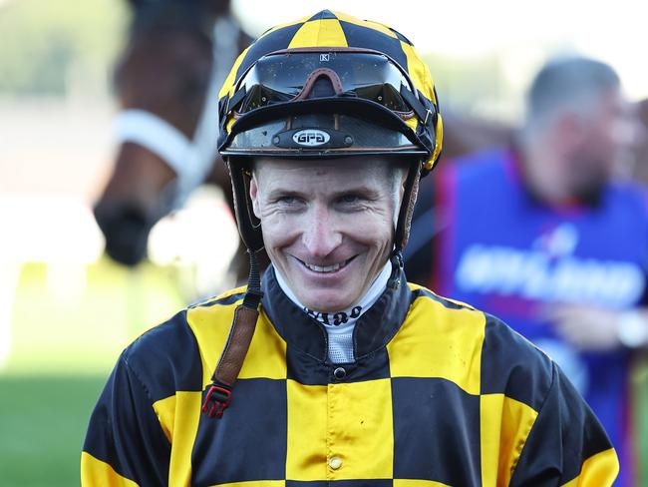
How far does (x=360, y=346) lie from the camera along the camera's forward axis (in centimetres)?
463

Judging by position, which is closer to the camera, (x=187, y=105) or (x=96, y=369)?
(x=187, y=105)

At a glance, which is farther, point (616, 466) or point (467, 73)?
point (467, 73)

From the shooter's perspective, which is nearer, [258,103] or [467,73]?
[258,103]

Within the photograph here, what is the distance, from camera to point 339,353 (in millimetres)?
4652

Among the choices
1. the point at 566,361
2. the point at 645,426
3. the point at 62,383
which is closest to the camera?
the point at 566,361

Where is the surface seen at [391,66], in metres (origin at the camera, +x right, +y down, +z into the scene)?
(0.13, -0.34, 4.55)

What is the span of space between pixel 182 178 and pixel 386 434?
7.24 meters

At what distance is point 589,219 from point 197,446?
525 centimetres

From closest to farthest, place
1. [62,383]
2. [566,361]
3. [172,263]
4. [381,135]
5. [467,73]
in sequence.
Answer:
[381,135], [566,361], [172,263], [62,383], [467,73]

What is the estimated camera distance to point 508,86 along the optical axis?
195 ft

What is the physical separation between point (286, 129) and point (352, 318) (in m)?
0.49

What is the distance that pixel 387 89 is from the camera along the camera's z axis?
4488mm

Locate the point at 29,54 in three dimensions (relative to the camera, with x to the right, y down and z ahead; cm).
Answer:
(-828, -531, 6687)

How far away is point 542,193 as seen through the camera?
9641mm

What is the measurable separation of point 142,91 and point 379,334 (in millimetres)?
7174

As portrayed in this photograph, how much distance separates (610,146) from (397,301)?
479 cm

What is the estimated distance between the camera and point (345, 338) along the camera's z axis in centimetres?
468

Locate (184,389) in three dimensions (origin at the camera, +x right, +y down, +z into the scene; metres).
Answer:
(-0.26, 0.28, 4.53)

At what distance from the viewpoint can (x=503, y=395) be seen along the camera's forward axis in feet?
15.0

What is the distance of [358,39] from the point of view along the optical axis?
4.72m

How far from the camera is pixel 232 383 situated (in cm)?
451

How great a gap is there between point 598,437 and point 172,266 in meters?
8.26
